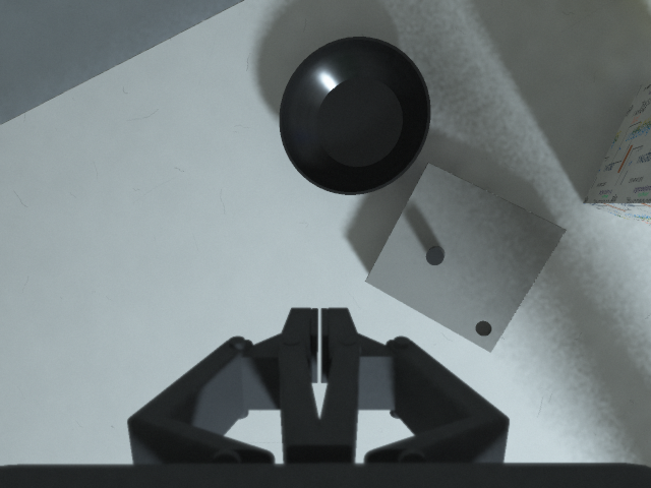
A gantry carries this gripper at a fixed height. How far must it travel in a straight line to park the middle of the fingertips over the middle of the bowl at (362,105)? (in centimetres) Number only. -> 11
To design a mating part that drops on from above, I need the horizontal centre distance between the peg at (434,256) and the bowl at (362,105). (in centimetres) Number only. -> 12
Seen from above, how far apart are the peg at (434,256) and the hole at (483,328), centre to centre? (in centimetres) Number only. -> 6
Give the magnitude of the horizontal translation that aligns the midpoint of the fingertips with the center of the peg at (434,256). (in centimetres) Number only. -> 3
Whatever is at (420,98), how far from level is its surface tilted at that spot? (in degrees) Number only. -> 55
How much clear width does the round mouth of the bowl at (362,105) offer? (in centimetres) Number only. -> 11
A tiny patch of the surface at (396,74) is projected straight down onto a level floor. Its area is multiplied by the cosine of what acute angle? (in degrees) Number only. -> 46
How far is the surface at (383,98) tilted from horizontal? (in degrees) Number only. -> 0
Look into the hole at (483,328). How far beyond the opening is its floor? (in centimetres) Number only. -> 1
